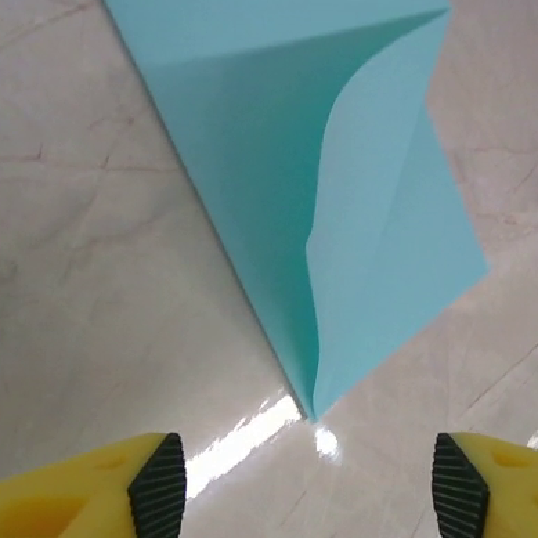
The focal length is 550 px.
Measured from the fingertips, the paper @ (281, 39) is 12.2 centimetres away.
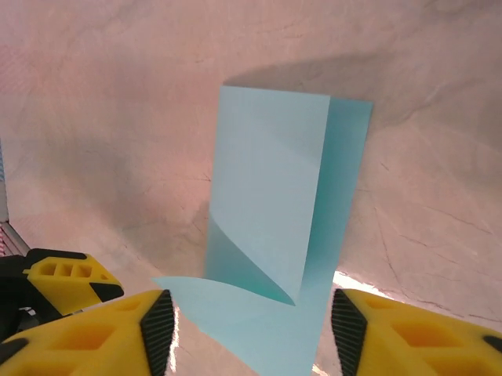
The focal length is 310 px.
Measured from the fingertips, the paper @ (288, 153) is 10.0 centimetres away.
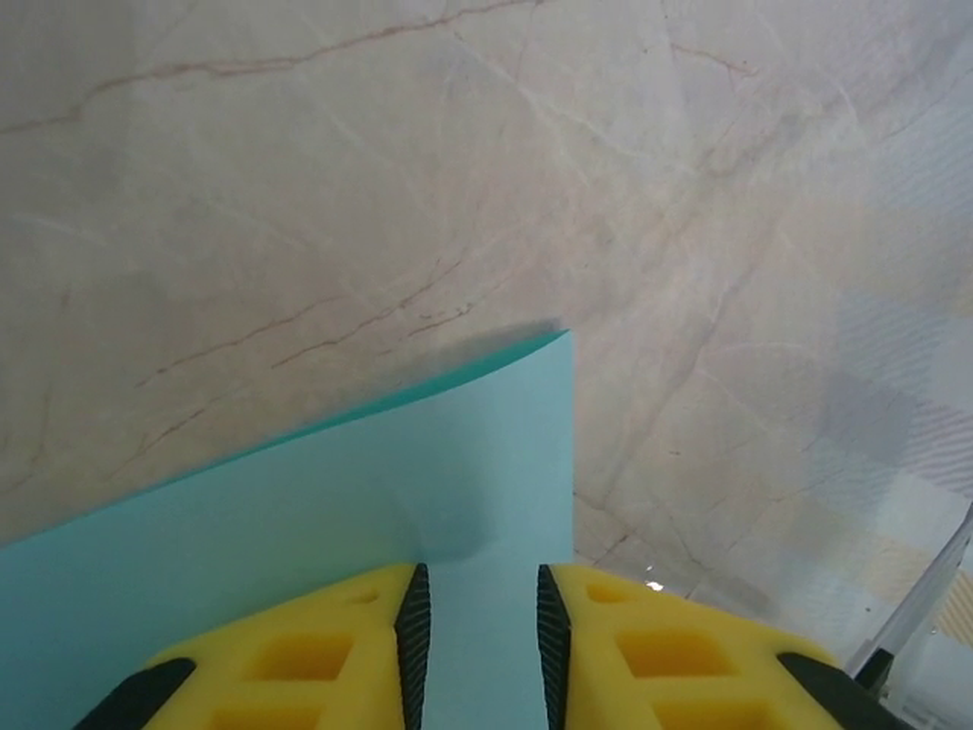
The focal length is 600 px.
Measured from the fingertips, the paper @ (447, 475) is 1.9 centimetres away.
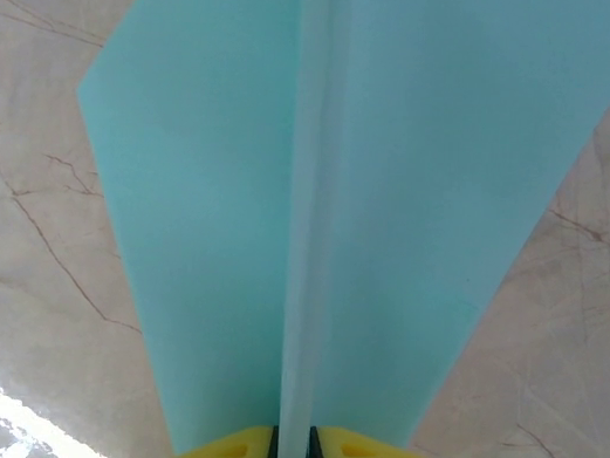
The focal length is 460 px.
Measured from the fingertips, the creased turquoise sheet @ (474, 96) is 8.2 centimetres away.
